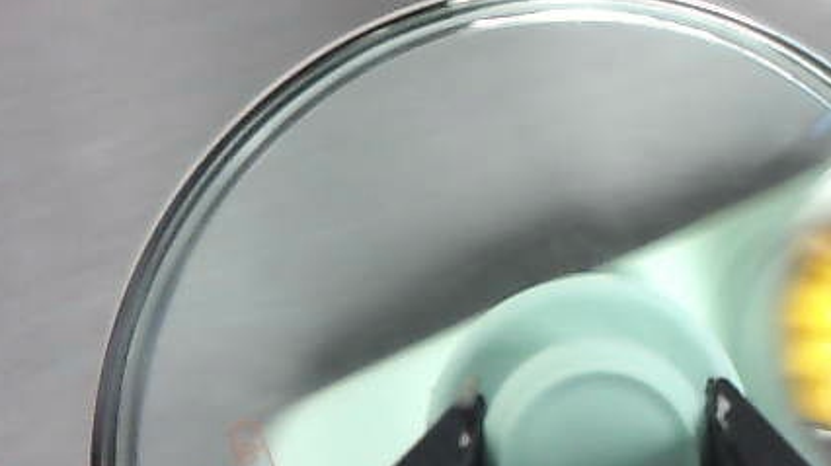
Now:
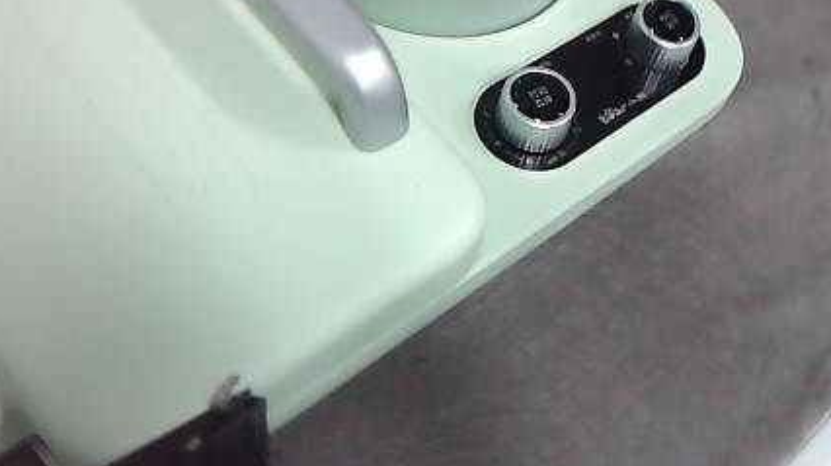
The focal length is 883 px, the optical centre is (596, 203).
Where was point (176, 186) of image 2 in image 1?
out of view
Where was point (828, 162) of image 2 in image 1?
out of view
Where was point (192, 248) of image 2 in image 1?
out of view
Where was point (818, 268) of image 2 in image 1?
out of view
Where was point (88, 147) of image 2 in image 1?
out of view
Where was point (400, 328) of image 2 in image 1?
out of view
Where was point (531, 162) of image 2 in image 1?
out of view
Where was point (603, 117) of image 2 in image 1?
out of view
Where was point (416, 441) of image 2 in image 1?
out of view
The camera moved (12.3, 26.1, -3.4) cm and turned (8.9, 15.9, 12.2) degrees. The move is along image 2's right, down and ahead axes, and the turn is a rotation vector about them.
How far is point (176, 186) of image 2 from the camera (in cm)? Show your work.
Same point in image 1: out of view, so can't triangulate
Depth ≈ 30.7 cm
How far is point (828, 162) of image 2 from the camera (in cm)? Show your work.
Same point in image 1: out of view, so can't triangulate
Depth ≈ 50.9 cm
